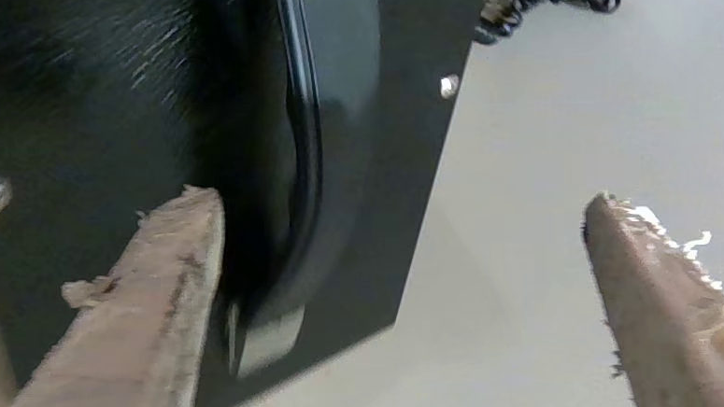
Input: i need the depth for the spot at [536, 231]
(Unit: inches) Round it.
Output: roughly 15 in
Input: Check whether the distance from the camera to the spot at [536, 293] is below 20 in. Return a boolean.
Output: true
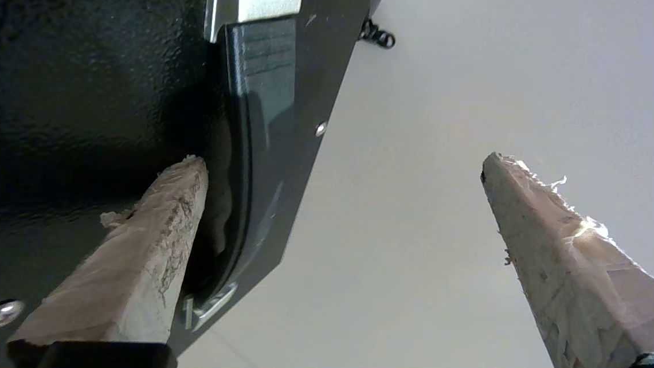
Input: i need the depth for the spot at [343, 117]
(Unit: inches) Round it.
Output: roughly 16 in
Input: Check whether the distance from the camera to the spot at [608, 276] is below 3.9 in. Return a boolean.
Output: true
